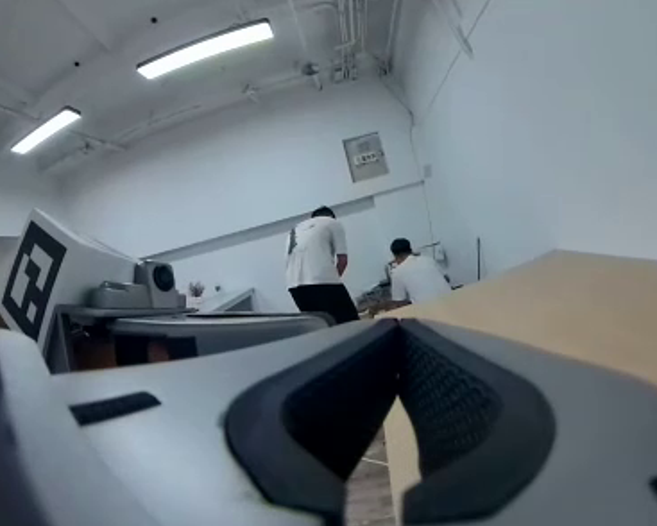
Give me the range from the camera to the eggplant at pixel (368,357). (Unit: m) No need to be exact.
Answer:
I can't answer that: there isn't an eggplant in the photo.
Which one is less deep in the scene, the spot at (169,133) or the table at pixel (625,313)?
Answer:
The table at pixel (625,313)
